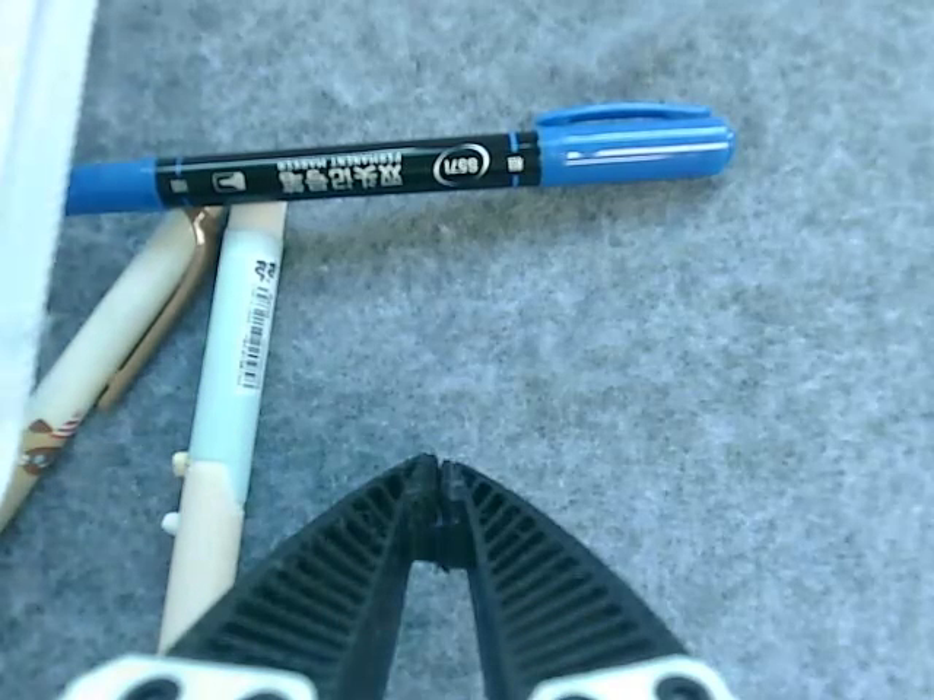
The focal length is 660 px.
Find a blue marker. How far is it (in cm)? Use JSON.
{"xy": [396, 165], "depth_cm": 13.0}
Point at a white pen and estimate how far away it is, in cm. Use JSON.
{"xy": [235, 379], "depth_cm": 13.5}
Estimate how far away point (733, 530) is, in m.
0.133
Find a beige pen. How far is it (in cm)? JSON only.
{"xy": [110, 350], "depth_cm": 14.0}
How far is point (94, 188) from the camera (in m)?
0.129
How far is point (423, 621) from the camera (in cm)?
13.4
